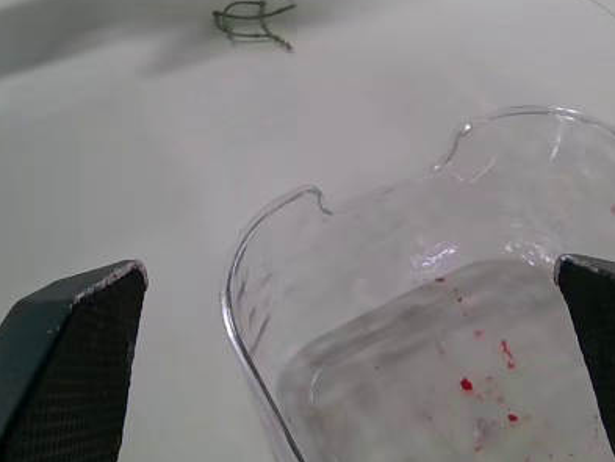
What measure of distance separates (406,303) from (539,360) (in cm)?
5.4

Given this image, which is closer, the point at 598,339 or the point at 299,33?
the point at 598,339

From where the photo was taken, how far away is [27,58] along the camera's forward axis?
35.5 centimetres

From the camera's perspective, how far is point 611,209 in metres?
0.28

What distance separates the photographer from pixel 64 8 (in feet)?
1.26

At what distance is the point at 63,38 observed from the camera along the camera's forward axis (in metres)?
0.36

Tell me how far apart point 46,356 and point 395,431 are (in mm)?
174

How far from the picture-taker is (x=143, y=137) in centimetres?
31.4

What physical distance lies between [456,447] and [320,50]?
0.23m

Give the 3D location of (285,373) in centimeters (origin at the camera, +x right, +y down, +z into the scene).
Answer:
(-0.8, 5.4, 23.5)

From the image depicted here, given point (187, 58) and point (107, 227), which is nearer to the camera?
point (107, 227)

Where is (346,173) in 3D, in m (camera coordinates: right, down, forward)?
(0.018, -0.028, 0.294)

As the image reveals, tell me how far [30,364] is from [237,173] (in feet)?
0.78

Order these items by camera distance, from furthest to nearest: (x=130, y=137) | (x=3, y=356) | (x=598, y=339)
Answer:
(x=130, y=137)
(x=598, y=339)
(x=3, y=356)

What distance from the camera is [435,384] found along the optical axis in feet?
0.75

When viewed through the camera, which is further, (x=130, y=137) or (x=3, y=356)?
(x=130, y=137)

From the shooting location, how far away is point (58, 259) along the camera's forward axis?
0.886 feet

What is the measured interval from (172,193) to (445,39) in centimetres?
18.3

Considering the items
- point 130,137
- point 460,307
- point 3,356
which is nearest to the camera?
point 3,356

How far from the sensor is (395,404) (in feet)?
0.73

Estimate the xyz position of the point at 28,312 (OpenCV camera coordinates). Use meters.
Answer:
(-0.032, 0.009, 0.071)

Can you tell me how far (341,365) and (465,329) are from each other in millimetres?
51

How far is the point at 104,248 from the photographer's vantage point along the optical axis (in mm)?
272
